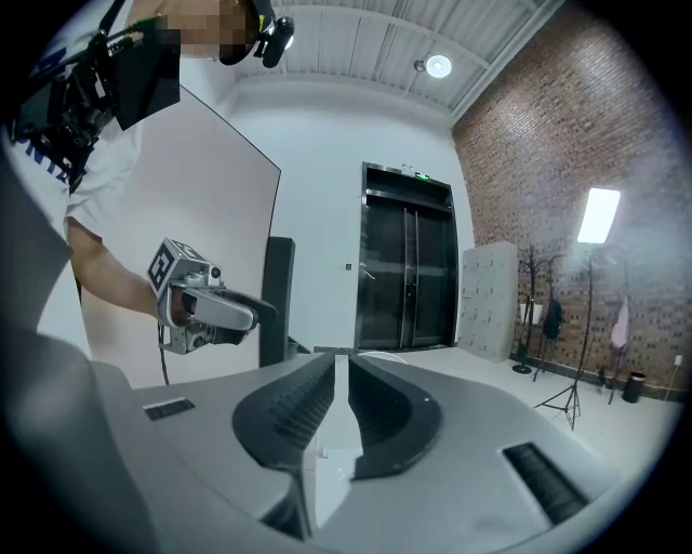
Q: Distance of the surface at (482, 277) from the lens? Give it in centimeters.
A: 219.4 cm
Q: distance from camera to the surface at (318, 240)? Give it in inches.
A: 95.9 in
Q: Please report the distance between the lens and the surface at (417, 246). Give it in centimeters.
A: 278.9 cm
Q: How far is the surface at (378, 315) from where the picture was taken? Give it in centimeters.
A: 261.6 cm
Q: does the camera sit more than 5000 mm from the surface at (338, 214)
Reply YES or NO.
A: NO
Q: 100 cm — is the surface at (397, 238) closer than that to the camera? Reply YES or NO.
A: NO
